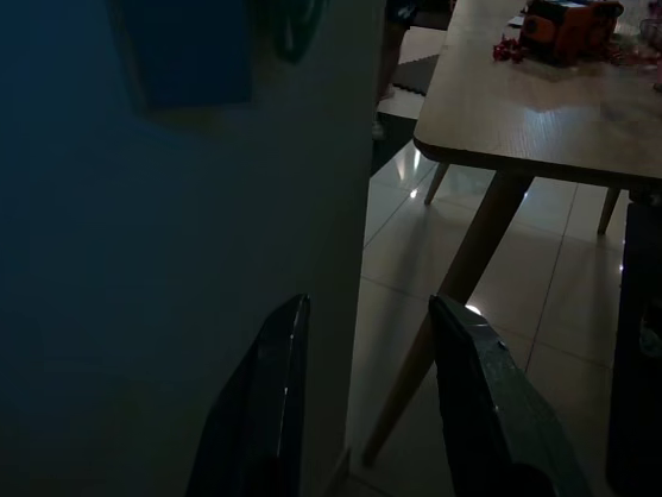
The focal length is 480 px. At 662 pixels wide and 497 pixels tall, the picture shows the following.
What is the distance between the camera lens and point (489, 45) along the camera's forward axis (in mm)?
855

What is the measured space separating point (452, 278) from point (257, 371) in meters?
0.625

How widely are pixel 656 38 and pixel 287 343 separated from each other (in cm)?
108.6

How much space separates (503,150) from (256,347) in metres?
0.494

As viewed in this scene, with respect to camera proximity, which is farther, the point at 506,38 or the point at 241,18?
the point at 506,38

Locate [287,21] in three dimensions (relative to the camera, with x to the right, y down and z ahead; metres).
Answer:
(-0.026, -0.132, 0.279)

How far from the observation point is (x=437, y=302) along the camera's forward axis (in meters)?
0.105

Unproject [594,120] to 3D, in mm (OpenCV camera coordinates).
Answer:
(333, -161, 596)

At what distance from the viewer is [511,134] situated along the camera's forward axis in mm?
554

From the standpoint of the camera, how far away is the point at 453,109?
1.987ft

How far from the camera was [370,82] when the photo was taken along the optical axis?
1.606ft

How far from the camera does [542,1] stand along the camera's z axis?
775 millimetres

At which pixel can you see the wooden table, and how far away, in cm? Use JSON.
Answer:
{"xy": [572, 101], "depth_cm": 64.4}

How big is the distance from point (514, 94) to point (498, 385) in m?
0.671

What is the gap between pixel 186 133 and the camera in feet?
0.890

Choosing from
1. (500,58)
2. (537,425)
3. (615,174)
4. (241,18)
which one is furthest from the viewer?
(500,58)

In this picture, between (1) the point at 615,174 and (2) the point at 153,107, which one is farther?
(1) the point at 615,174

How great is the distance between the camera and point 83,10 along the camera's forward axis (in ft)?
0.641
